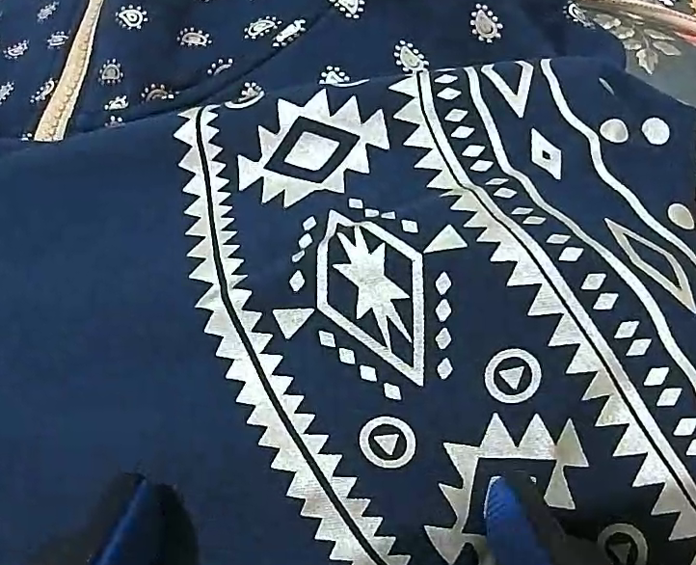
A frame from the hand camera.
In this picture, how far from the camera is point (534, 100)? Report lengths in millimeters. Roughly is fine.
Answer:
about 141 millimetres
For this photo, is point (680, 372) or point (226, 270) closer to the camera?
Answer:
point (680, 372)
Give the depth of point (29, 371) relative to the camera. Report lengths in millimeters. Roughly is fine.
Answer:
about 130 millimetres
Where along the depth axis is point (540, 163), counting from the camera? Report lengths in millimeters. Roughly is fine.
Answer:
about 134 millimetres
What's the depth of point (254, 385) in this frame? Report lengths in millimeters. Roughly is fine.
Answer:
about 120 millimetres
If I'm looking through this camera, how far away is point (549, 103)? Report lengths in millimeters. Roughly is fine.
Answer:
about 140 millimetres
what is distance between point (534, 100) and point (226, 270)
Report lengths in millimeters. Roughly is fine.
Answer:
about 87 millimetres
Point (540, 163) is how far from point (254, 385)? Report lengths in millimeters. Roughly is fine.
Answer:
about 83 millimetres
